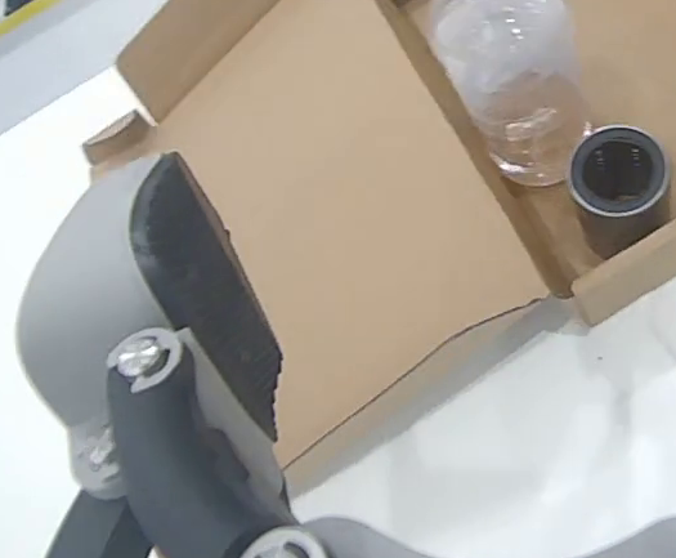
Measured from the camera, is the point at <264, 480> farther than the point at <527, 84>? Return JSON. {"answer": false}
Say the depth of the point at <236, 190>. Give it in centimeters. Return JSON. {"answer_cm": 44}
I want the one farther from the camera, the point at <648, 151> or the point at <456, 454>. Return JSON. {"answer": "point at <456, 454>"}
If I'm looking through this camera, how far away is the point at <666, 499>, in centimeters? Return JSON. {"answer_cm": 29}
